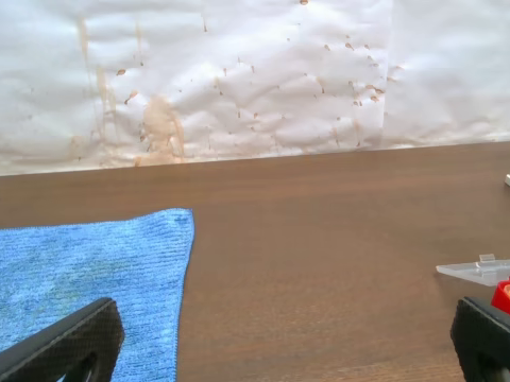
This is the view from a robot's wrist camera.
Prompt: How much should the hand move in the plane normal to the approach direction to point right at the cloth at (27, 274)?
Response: The alignment correction needed for the cloth at (27, 274) in the gripper frame is 0.279 metres left and 0.164 metres down.

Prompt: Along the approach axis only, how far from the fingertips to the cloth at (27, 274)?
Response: The approach-axis offset between the TCP and the cloth at (27, 274) is 0.195 metres.

